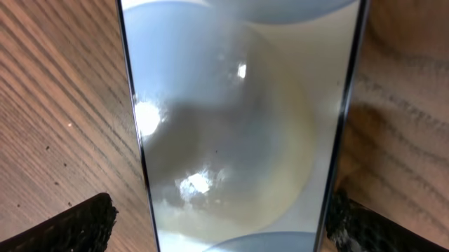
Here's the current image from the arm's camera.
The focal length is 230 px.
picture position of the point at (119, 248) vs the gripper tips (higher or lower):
lower
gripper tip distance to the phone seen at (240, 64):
0.06 metres
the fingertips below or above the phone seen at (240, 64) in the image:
below
